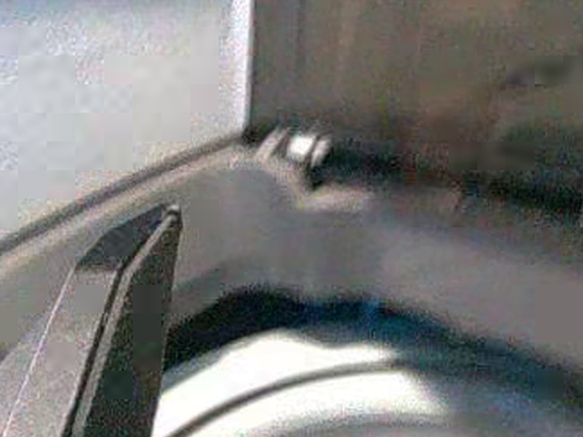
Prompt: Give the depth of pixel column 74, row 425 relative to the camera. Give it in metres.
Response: The camera is 0.073 metres from pixel column 74, row 425.

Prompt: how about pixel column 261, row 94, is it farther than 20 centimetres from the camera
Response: Yep

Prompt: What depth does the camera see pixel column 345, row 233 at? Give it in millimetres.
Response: 461 millimetres or so.

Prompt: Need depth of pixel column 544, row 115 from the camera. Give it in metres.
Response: It's roughly 0.380 metres from the lens.

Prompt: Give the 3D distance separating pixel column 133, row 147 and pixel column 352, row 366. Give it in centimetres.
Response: Roughly 30.1 centimetres in a straight line.

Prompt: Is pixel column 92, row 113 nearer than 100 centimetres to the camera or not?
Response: Yep

